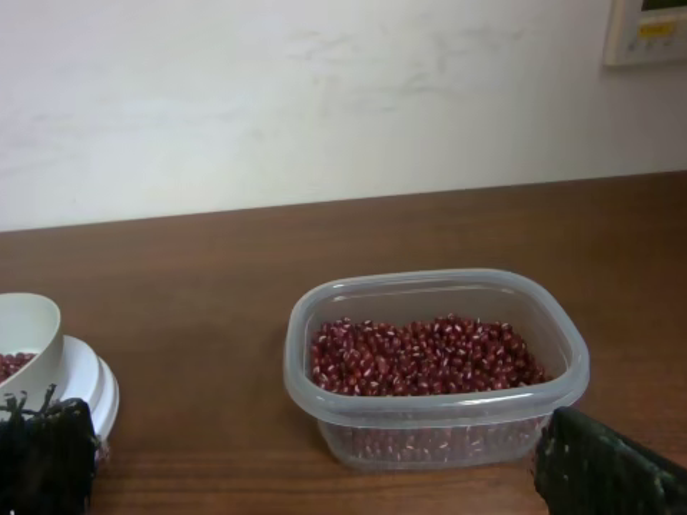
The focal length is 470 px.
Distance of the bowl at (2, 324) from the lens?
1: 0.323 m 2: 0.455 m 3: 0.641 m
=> 1
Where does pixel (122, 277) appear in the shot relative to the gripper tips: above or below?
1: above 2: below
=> 1
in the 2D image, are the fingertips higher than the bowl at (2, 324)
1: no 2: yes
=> 1
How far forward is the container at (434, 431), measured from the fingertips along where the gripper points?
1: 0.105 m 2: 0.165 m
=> 1
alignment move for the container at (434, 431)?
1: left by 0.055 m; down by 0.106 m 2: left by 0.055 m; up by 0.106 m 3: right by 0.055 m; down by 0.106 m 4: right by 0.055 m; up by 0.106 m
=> 3
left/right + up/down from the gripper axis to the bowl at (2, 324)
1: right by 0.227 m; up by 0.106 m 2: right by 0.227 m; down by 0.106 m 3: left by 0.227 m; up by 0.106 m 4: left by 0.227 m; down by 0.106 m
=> 4
